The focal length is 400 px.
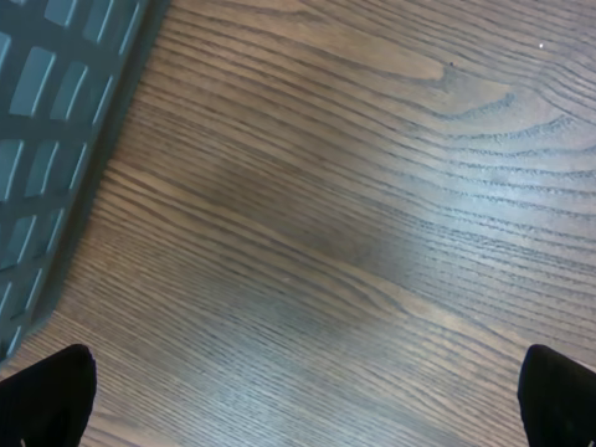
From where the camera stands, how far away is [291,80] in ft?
0.759

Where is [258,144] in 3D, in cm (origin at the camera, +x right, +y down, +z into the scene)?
(-2.3, -4.6, 23.8)

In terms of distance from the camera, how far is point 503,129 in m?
0.218

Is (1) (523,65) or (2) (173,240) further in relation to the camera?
(2) (173,240)

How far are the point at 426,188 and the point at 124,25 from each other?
0.183 metres

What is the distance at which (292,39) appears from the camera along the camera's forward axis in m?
0.229

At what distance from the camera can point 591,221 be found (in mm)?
218

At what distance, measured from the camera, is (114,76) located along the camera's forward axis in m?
0.215

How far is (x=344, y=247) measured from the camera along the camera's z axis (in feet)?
0.782

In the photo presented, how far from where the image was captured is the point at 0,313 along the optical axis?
0.209 m

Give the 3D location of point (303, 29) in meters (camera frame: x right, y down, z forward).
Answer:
(0.003, -0.110, 0.227)

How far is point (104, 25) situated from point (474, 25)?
0.614ft

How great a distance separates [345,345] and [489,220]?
111mm

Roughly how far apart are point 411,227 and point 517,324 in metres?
0.083

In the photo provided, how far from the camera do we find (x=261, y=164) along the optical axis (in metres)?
0.239

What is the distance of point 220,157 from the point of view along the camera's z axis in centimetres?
24.2

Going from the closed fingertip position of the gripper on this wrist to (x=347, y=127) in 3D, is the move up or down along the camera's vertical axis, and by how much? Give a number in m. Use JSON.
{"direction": "up", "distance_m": 0.089}

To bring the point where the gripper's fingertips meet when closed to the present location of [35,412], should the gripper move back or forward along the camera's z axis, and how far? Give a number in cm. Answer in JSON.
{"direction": "back", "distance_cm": 1.8}

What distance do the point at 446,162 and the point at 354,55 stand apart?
0.258ft

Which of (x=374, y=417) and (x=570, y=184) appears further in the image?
(x=374, y=417)

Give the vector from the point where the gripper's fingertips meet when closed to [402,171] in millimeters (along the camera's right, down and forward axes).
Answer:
(60, -63, 133)

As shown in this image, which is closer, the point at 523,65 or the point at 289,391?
the point at 523,65

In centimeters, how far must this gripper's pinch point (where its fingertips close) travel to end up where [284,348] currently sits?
16.2

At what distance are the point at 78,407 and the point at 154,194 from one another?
17.6 centimetres

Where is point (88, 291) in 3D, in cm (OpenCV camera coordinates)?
(-13.8, 4.5, 26.6)
